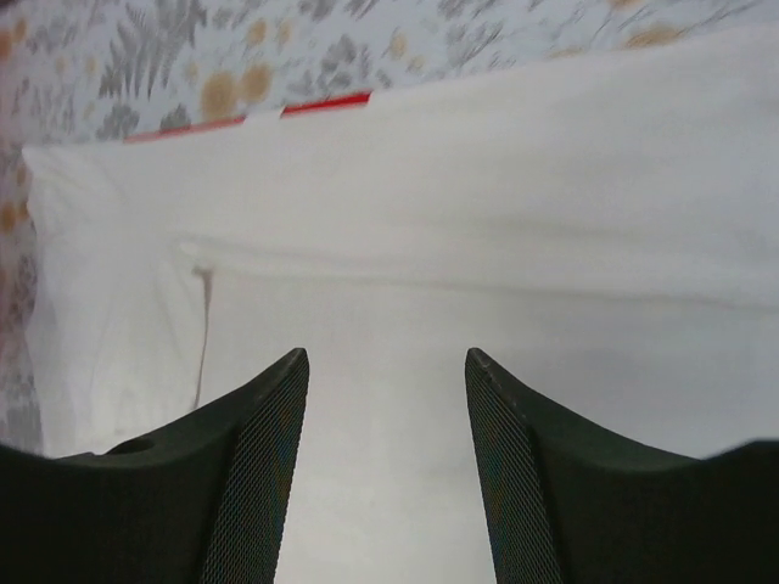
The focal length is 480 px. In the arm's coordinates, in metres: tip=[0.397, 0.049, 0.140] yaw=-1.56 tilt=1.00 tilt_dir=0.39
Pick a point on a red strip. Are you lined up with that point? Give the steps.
Red strip: pixel (360, 97)
Where the gripper would land if lowered vertically: (505, 338)
Error right in the picture ≈ -0.092 m
Error up in the picture ≈ 0.151 m
Picture right, in the arm's axes = (cos(yaw), sin(yaw)) = (cos(-1.56), sin(-1.56)) = (0.011, -1.000)
Picture up, in the arm's axes = (-sin(yaw), cos(yaw)) = (1.000, 0.011)
Move = error right × picture right + error up × picture up = -0.092 × (0.011, -1.000) + 0.151 × (1.000, 0.011) = (0.150, 0.094) m
Target = tip + move = (0.397, 0.049) + (0.150, 0.094) = (0.547, 0.143) m
Distance to move = √(0.150² + 0.094²) = 0.177 m
Lined up (within 0.02 m)? 0.177 ≥ 0.02, so no
